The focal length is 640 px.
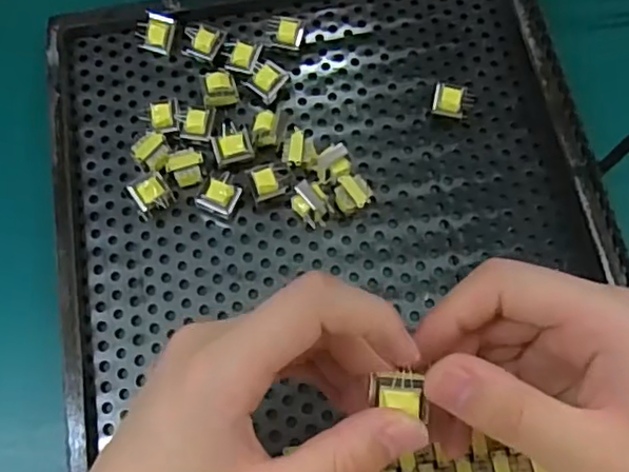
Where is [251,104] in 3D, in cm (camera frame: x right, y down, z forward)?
(-3.6, -7.4, 36.3)

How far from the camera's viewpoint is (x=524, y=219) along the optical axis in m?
0.344

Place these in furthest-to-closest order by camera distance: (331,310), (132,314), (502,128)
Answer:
(502,128) → (132,314) → (331,310)

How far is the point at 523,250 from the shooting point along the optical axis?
0.340 meters

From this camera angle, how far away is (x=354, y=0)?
38.9cm

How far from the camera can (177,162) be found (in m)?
0.334

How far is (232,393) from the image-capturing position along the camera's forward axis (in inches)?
7.70

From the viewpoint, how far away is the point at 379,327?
7.94 inches

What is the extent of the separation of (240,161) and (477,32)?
0.161 meters

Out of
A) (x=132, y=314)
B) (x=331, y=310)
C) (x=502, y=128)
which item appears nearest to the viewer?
(x=331, y=310)

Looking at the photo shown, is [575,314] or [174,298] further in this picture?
[174,298]

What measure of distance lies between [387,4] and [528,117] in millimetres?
107

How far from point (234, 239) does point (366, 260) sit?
0.229ft

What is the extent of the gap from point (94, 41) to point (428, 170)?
20.9 centimetres

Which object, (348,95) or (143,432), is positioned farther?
(348,95)

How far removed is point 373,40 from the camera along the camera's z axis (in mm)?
380

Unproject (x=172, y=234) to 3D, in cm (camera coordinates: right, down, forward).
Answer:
(-7.5, -0.1, 33.8)

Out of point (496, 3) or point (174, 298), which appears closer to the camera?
point (174, 298)

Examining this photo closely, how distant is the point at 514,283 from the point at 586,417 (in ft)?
0.151

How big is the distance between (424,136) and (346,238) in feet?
0.245

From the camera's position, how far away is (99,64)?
369 millimetres

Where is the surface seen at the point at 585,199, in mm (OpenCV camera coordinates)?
(138, -19, 335)

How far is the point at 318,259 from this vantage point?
13.18 inches
